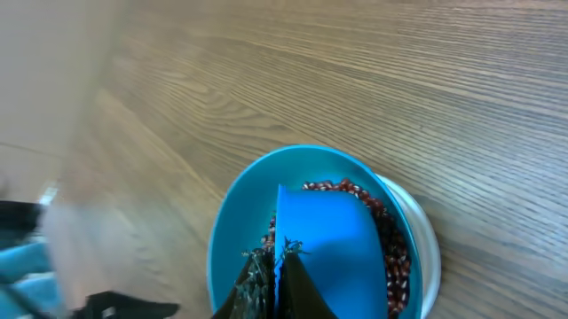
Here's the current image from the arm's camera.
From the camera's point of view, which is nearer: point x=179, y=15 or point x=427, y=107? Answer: It's point x=427, y=107.
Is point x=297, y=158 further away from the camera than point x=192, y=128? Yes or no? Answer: no
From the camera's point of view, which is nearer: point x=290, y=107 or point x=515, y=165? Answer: Point x=515, y=165.
